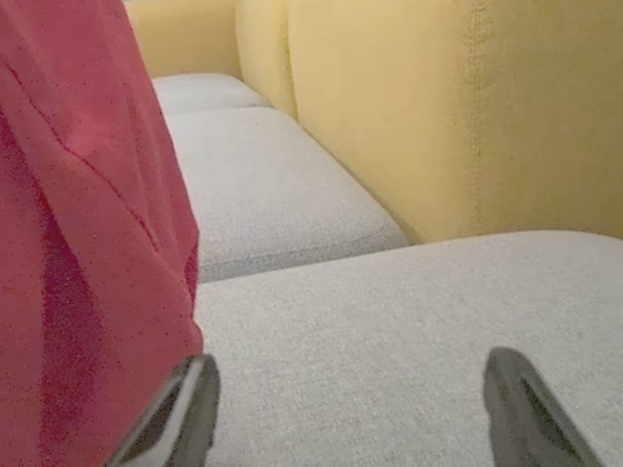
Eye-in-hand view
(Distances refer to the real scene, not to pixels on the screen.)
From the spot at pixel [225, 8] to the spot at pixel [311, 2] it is 60.9 inches.
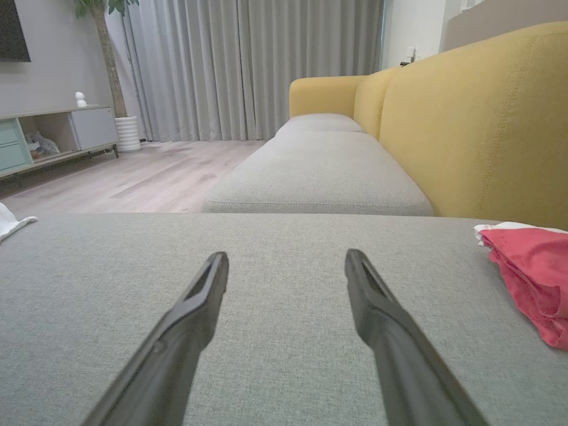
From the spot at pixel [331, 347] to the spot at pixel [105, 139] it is 123.3 inches.
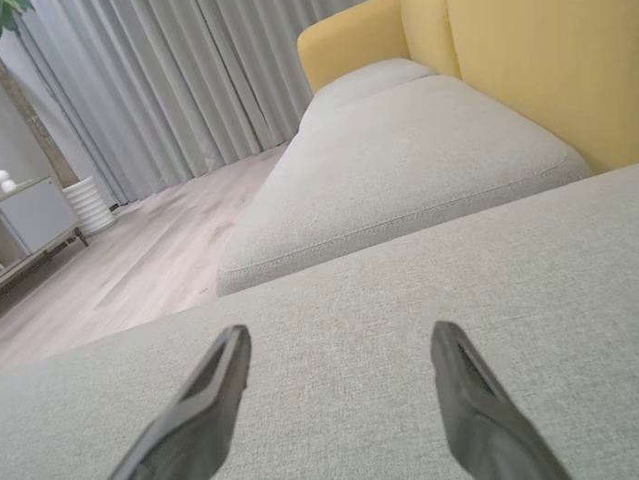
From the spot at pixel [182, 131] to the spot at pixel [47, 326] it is 89.1 inches.
